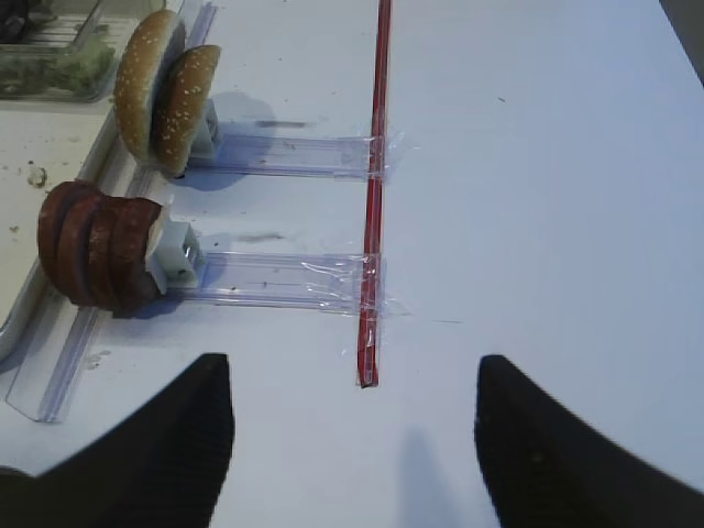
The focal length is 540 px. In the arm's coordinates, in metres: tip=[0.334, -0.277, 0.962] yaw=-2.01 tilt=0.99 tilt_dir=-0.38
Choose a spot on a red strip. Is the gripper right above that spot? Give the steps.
Red strip: pixel (367, 369)
Spot straight below the gripper: (379, 519)
Offset right in the picture ≈ -0.004 m
Offset up in the picture ≈ 0.075 m
Picture right, in the arm's axes = (cos(yaw), sin(yaw)) = (cos(-2.01), sin(-2.01)) = (-0.425, -0.905)
Picture up, in the arm's axes = (-sin(yaw), cos(yaw)) = (0.905, -0.425)
Move = offset right × picture right + offset up × picture up = -0.004 × (-0.425, -0.905) + 0.075 × (0.905, -0.425) = (0.070, -0.028) m
Target = tip + move = (0.334, -0.277) + (0.070, -0.028) = (0.404, -0.305) m
Length of the move = √(0.070² + (-0.028)²) = 0.075 m
Lined up (within 0.02 m)? 0.075 ≥ 0.02, so no
